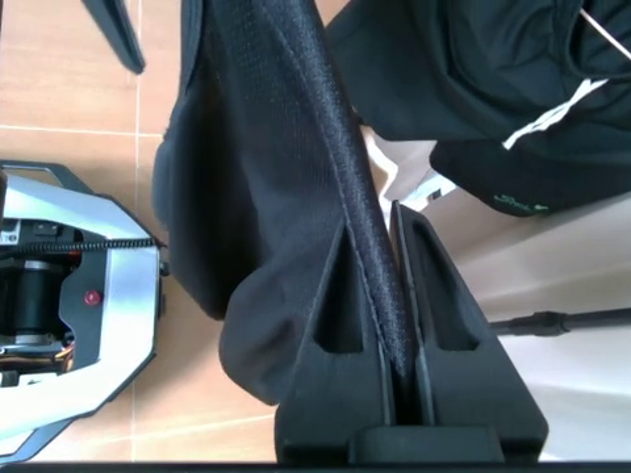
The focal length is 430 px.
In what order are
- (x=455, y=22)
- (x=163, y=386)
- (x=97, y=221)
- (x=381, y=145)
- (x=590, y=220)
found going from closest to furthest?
(x=455, y=22) < (x=590, y=220) < (x=97, y=221) < (x=163, y=386) < (x=381, y=145)

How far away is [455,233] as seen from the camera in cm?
109.4

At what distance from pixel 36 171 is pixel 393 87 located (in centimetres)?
81.1

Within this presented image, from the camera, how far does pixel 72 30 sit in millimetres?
1271

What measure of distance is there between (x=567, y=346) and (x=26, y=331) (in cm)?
105.5

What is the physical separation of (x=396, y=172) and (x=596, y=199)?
81.0cm

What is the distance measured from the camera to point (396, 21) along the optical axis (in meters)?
0.604

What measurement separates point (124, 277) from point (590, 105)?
914 millimetres

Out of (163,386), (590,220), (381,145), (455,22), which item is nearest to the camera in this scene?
(455,22)

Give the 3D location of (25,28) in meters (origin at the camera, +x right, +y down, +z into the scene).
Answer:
(-0.806, -0.582, 1.238)

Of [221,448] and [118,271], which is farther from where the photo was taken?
[221,448]

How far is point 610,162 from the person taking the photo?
1.809ft

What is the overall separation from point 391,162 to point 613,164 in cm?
88.6

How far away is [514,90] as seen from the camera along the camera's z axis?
0.545 meters

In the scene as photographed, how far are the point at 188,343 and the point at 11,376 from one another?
38.2 cm

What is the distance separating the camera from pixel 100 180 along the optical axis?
1197 mm

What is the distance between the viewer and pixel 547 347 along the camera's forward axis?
75.7 centimetres

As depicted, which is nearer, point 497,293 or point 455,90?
point 455,90

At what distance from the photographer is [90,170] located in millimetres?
1196

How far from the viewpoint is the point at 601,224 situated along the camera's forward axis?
0.633m

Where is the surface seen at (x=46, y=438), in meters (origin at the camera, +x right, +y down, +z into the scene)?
(-0.522, 0.394, 0.860)

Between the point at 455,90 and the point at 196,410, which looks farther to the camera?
the point at 196,410

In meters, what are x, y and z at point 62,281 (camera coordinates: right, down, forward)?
(-0.539, 0.097, 0.946)
